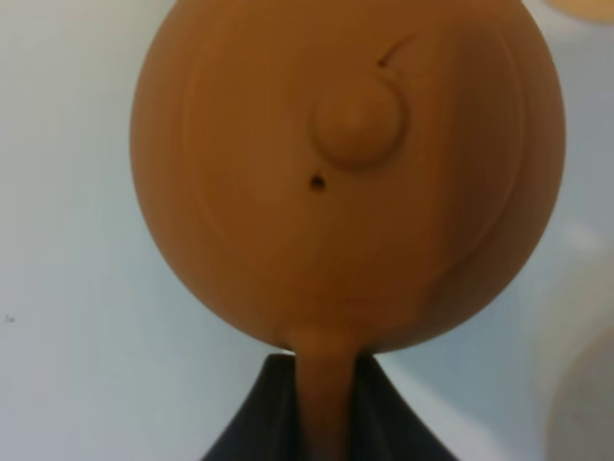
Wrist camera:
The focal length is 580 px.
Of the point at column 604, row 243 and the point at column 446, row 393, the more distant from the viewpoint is the point at column 446, row 393.
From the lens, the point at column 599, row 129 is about 17 cm away.
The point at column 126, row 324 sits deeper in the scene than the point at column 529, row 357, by 7 cm.
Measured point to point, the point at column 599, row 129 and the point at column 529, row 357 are 8 cm apart.
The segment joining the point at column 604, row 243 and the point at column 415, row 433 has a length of 12 cm.
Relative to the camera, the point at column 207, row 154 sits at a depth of 9 cm.
